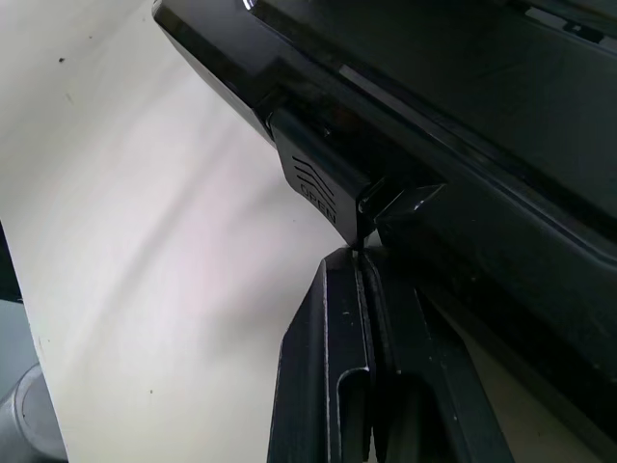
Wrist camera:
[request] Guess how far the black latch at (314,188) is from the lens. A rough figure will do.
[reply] ~9 cm.
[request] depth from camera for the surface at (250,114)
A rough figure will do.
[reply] ~9 cm.
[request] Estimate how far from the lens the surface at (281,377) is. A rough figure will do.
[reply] ~6 cm.
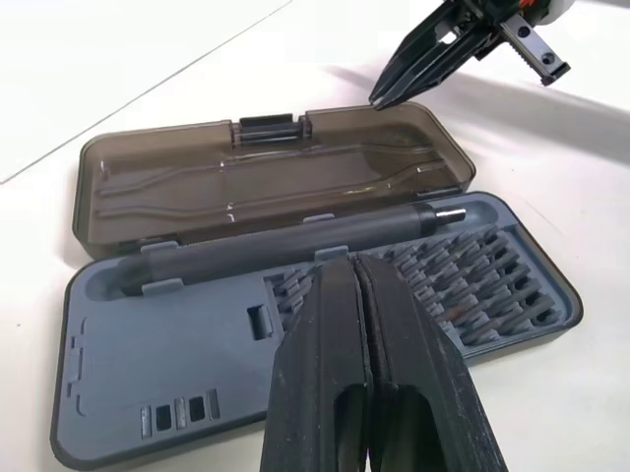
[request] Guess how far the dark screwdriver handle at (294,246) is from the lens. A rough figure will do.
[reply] ~17 cm.
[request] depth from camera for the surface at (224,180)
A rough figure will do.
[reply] ~21 cm.
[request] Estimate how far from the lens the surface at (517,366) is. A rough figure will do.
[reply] ~16 cm.
